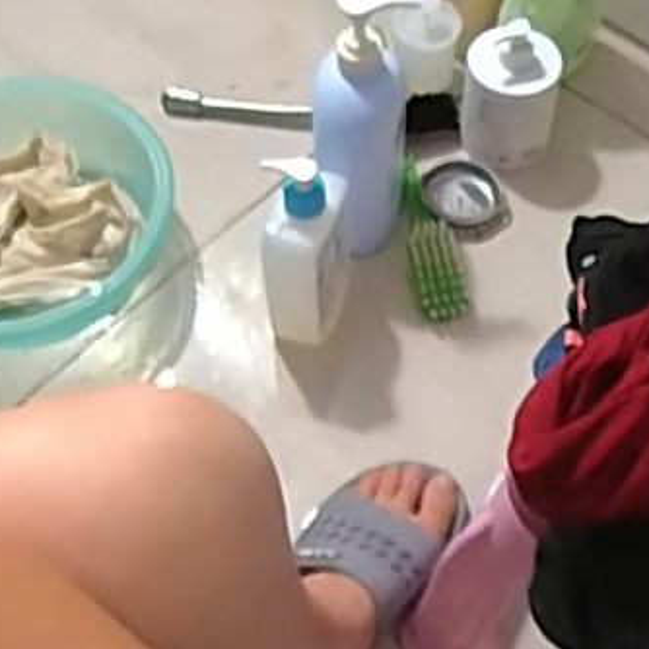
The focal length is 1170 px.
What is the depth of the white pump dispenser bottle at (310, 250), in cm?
94.0
